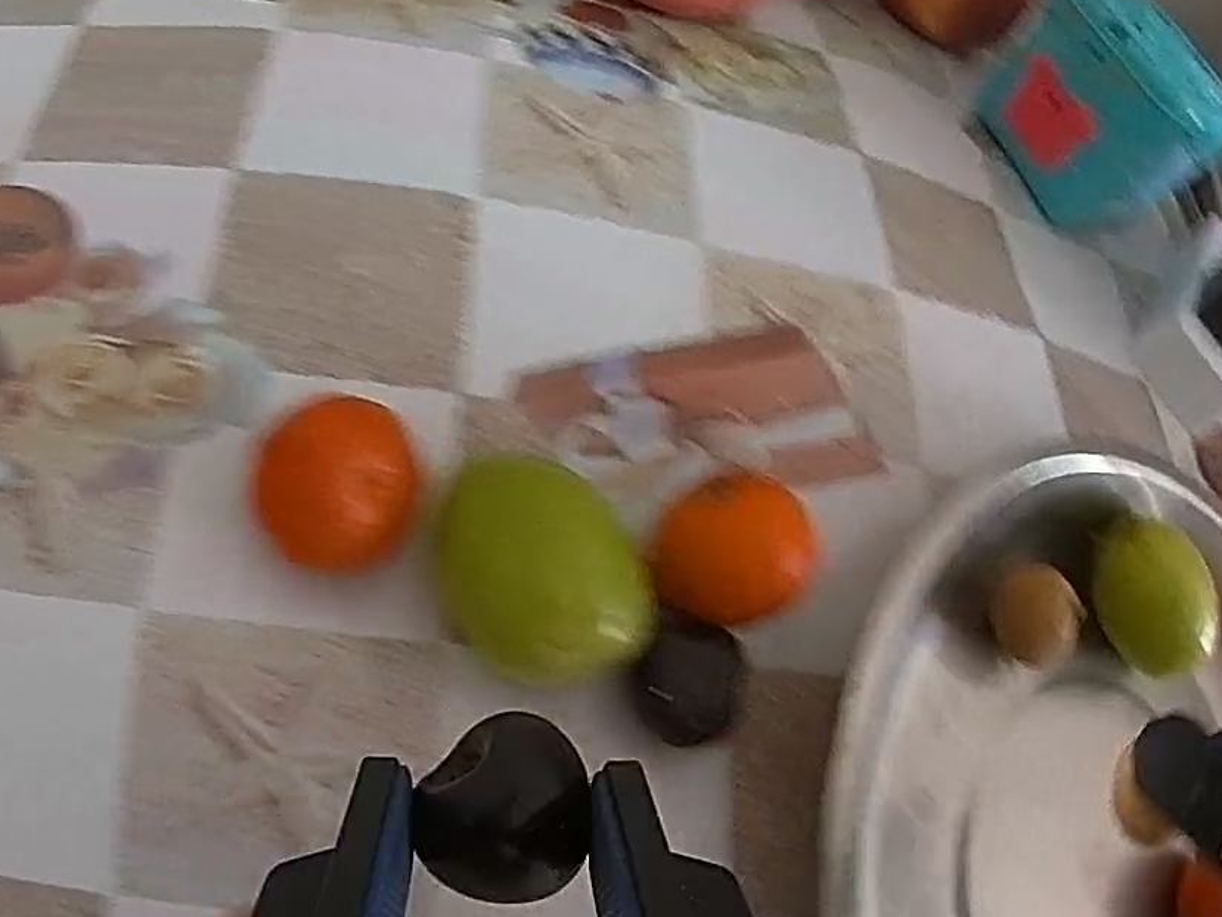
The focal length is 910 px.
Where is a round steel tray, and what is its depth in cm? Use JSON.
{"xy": [986, 874], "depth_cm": 19.8}
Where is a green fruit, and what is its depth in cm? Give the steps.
Location: (543, 581)
Edge pixels: (472, 461), (592, 673)
Size in pixels = sqrt((592 - 472)^2 + (673 - 461)^2) = 244 px
Actual size ≈ 4.9 cm
Distance = focal length * actual size / size in pixels = 910 * 4.9 / 244 = 18.3 cm
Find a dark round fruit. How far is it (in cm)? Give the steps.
Location: (691, 675)
Edge pixels: (666, 742), (707, 623)
Size in pixels = sqrt((707 - 666)^2 + (742 - 623)^2) = 126 px
Actual size ≈ 2.6 cm
Distance = focal length * actual size / size in pixels = 910 * 2.6 / 126 = 18.8 cm
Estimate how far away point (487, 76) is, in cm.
25.3
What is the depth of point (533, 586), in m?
0.17
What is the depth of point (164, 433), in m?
0.20
